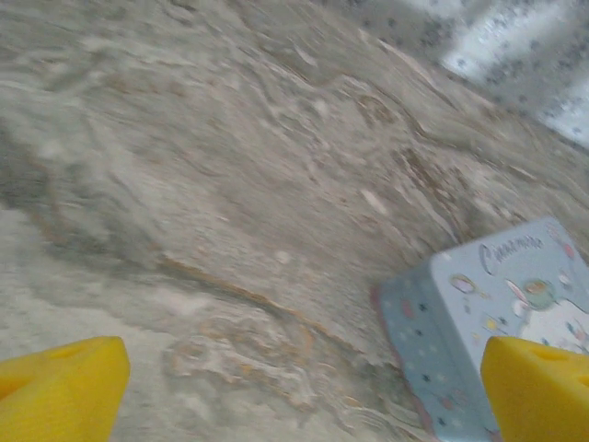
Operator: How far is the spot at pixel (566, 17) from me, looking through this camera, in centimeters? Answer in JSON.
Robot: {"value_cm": 41.7}
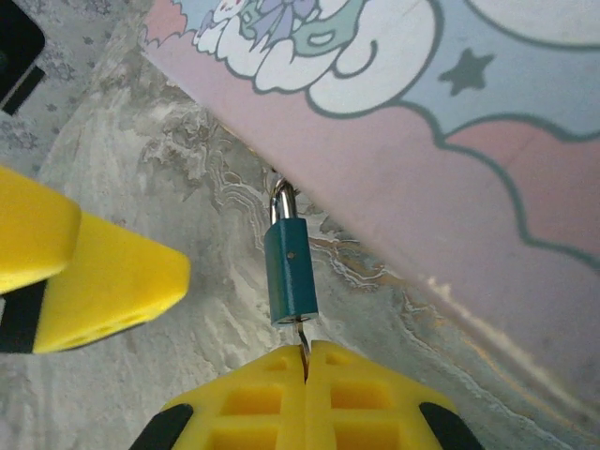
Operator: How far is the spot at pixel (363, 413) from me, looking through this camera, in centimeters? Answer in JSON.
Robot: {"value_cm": 6.1}
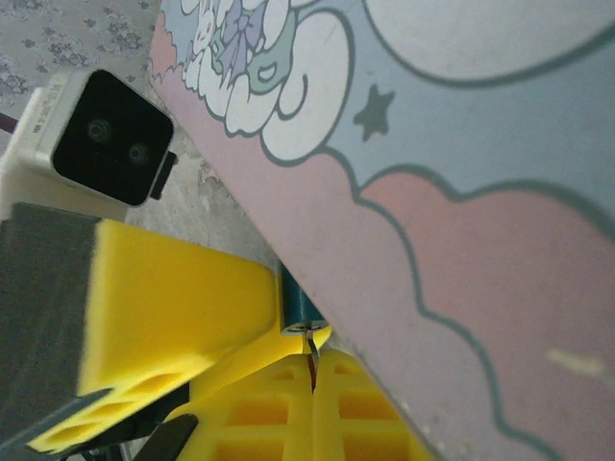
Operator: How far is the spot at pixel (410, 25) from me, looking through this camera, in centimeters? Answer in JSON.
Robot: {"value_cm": 4.5}
